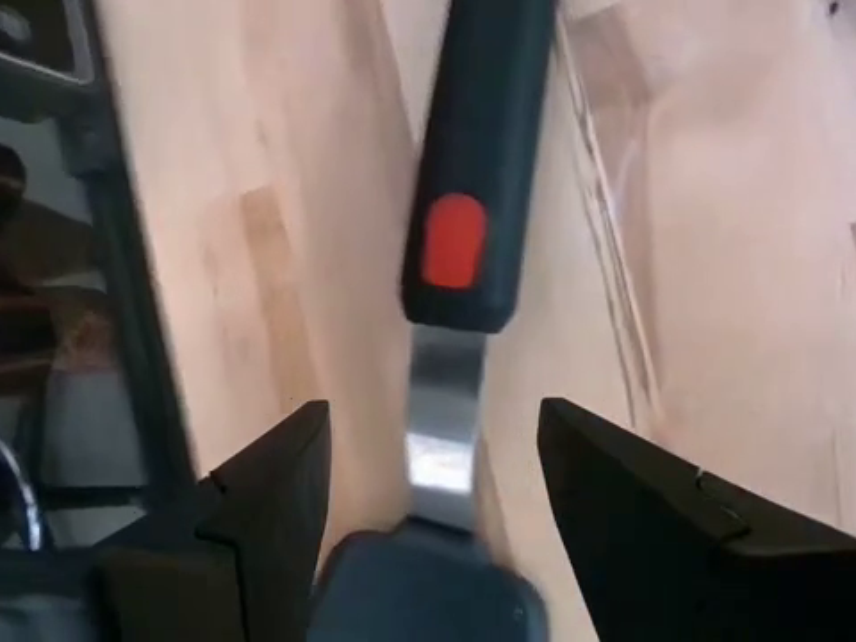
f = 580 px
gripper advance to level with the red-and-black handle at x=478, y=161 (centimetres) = 2.7
